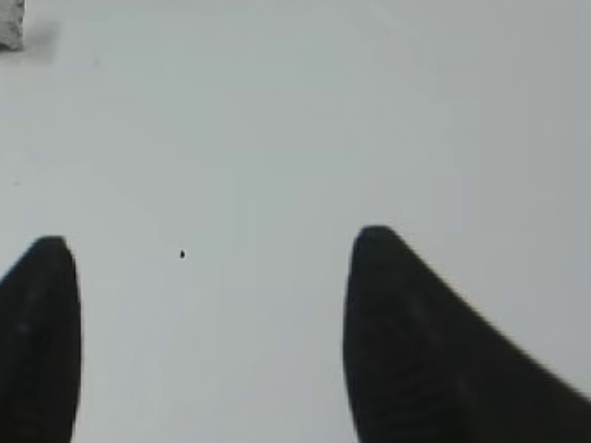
- How far would I have to move to get from point <266, 352> to point <370, 2> in a straight line?
A: 38.0 centimeters
B: 20.5 centimeters
- B
- Please tell me the depth of point <470, 352> as seen from the camera.
A: 9.1 centimeters
B: 4.9 centimeters
- A
- How far back from the lens is point <266, 352>?
A: 16.9 centimeters
B: 35.3 centimeters
C: 24.4 centimeters
- B
- How much farther away does point <370, 2> sit than point <95, 398>?
A: 5.3 centimeters
B: 25.7 centimeters
C: 2.4 centimeters
D: 11.7 centimeters
- D
- please estimate depth for point <65, 292>
A: 10.8 centimeters
B: 22.2 centimeters
- A
- Depth of point <166, 95> from the viewer?
A: 41.9 centimeters
B: 89.3 centimeters
- A
